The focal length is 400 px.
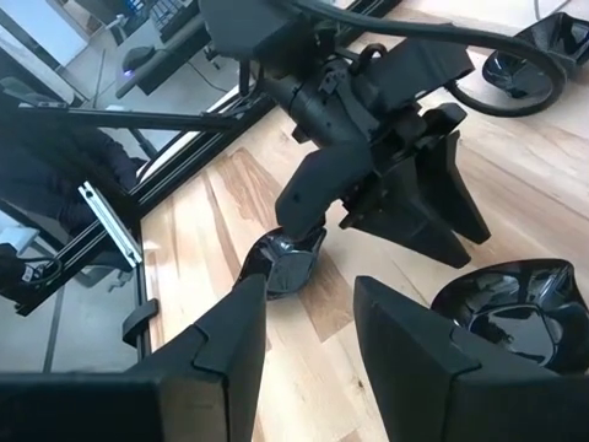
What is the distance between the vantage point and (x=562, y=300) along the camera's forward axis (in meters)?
0.243

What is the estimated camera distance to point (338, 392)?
30.8 cm

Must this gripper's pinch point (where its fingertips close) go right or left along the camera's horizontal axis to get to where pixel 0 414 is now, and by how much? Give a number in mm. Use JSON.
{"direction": "left", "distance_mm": 32}

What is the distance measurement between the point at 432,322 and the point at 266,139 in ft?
1.698

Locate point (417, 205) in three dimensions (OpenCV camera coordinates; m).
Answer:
(0.076, -0.010, 0.254)

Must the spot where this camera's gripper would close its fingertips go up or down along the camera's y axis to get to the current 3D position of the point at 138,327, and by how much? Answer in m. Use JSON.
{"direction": "down", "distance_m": 0.110}

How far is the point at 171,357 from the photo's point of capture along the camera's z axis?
6.2cm

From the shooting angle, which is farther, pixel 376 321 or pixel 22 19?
pixel 22 19

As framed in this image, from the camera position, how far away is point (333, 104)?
0.246 metres

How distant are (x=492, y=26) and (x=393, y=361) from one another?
1.616ft

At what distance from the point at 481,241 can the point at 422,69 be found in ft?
0.437

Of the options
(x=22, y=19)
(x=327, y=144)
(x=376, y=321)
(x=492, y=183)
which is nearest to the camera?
(x=376, y=321)

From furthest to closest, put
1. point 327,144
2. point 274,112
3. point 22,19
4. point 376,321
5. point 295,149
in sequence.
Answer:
point 22,19 > point 274,112 > point 295,149 > point 327,144 > point 376,321

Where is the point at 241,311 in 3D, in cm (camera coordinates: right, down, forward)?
(-1.1, 1.9, 8.2)

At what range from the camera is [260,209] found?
49.4 centimetres

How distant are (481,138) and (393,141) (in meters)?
0.164

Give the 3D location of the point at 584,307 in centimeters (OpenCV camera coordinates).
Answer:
(16.8, 5.0, 24.0)

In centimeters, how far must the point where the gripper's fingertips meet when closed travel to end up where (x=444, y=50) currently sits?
17.1

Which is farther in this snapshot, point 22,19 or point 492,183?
point 22,19

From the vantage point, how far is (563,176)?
30.8 centimetres

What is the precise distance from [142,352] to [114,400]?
18.59 inches

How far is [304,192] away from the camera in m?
0.239

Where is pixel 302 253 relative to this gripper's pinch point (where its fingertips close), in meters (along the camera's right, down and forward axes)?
(0.003, 0.012, 0.269)

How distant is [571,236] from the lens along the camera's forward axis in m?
0.283

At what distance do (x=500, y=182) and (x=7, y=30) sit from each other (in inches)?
178.47

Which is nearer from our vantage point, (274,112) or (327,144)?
(327,144)

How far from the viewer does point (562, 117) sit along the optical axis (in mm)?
336
